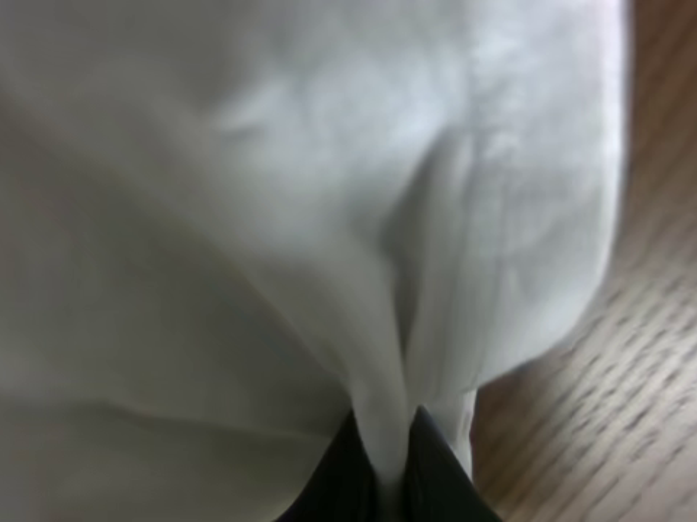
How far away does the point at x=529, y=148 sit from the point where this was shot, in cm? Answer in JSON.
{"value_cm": 8.4}

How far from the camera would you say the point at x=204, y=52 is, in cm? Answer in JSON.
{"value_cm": 9.0}

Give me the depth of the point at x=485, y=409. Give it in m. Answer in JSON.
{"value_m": 0.094}

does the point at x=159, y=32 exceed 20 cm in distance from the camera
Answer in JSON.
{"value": false}

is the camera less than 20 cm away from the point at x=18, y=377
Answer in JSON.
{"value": true}

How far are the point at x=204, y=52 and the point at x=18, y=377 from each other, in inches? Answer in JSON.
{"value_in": 3.2}

